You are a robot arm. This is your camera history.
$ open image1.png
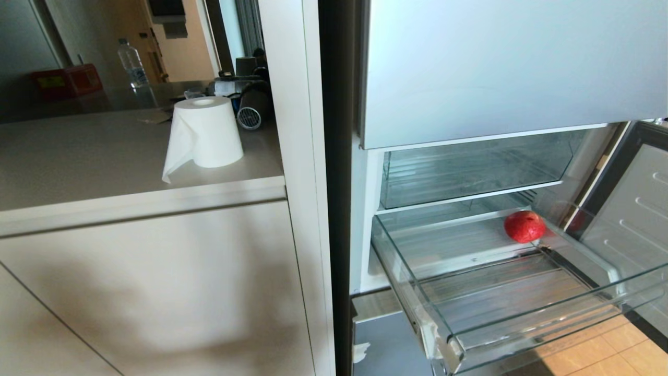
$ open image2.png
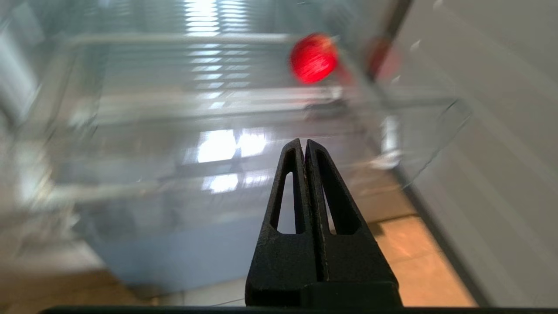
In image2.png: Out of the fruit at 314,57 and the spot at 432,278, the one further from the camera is the spot at 432,278.
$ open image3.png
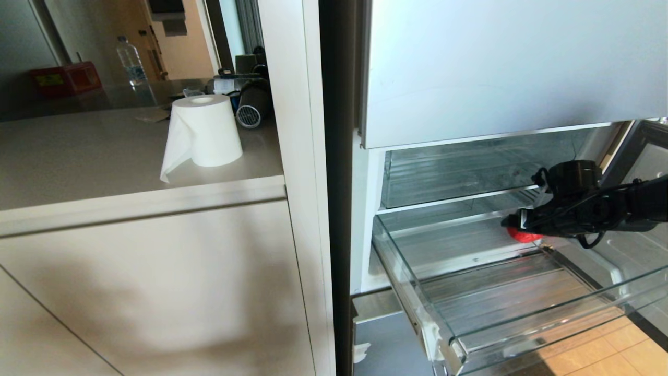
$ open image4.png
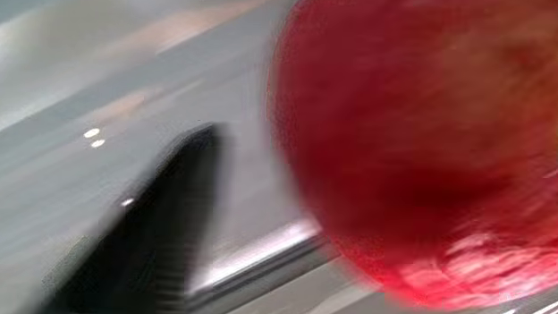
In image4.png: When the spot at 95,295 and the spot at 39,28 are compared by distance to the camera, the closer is the spot at 95,295.
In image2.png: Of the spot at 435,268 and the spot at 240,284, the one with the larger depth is the spot at 435,268.
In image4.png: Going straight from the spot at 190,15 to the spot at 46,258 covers 10.5 centimeters.
